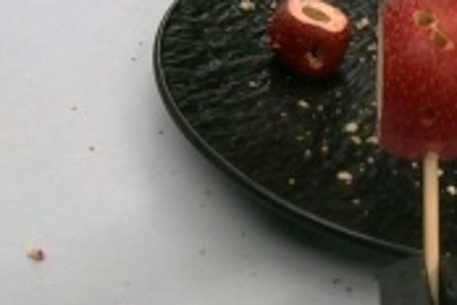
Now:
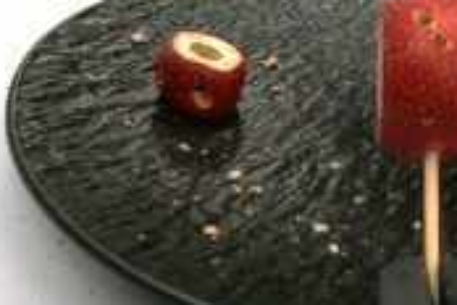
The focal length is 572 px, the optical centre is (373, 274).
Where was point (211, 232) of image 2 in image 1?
[344, 178]
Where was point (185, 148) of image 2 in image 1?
[304, 105]
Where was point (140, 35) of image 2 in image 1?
[247, 3]
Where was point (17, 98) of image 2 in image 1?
[161, 64]
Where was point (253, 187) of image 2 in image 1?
[370, 139]
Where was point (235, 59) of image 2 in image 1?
[341, 20]
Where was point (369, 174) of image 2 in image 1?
out of view
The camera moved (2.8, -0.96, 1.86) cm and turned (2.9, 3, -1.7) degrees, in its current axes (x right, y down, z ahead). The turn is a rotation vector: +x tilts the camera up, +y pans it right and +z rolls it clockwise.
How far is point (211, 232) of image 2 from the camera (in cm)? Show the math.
Match in image 1: (344, 178)
Lens distortion: small
Without the rotation = (344, 178) rotated by (-2.9, -3, 1.7) degrees = (317, 206)
Shift in x = 317 − 211 = 106 px
Pixels from centre = 317 − 373 = -56 px
Depth = (focal length × move right − pixels from centre × move ahead) / shift = (572 × 2.8 − (-56) × 1.86) / 106 = (1601.6 − (-104.16)) / 106 = 1705.76 / 106 = 16.1 cm
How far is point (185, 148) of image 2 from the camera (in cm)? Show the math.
Match in image 1: (304, 105)
Lens distortion: small
Without the rotation = (304, 105) rotated by (-2.9, -3, 1.7) degrees = (279, 133)
Shift in x = 279 − 185 = 94 px
Pixels from centre = 279 − 373 = -94 px
Depth = (focal length × move right − pixels from centre × move ahead) / shift = (572 × 2.8 − (-94) × 1.86) / 94 = (1601.6 − (-174.84)) / 94 = 1776.44 / 94 = 18.9 cm
